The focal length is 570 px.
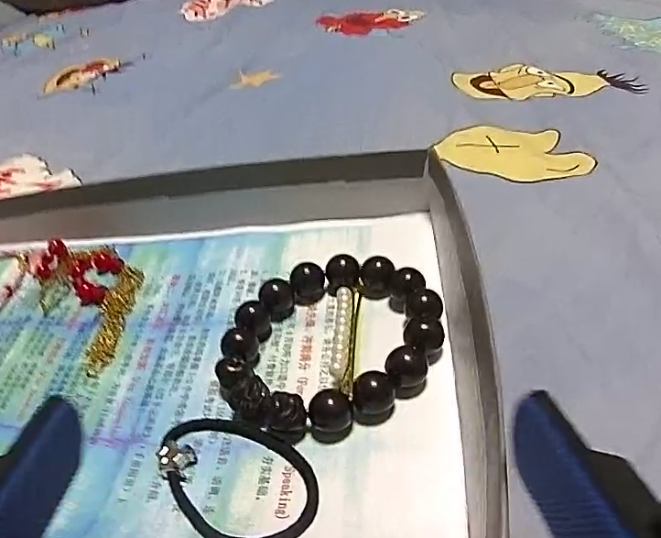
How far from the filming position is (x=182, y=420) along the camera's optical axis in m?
0.192

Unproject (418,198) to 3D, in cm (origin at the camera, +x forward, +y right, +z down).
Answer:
(26.6, 4.2, -3.3)

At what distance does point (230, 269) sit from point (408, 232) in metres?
0.084

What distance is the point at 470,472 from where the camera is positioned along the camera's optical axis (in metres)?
0.158

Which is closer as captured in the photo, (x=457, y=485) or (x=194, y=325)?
(x=457, y=485)

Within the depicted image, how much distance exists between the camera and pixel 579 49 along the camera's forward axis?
18.91 inches

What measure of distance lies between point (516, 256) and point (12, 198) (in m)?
0.270

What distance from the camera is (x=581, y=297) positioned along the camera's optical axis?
21.4 cm

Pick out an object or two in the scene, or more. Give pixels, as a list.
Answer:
- glossy round-bead bracelet (331, 359)

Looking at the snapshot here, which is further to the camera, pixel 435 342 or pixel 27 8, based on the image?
pixel 27 8

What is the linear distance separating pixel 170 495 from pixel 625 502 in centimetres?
13.7

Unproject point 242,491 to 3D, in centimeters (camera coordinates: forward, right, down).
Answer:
(16.6, -2.7, 7.0)

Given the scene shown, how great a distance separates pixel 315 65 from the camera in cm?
50.8

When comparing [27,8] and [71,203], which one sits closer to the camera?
[71,203]

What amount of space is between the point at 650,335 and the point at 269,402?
0.143 metres

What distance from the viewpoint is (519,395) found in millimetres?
181

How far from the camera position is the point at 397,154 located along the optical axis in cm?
25.8

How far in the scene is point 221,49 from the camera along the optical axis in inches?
23.41
